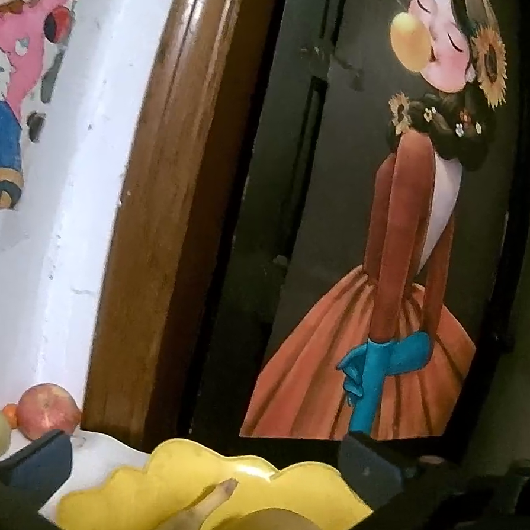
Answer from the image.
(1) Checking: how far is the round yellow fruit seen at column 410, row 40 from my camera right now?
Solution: Approx. 66.2 cm
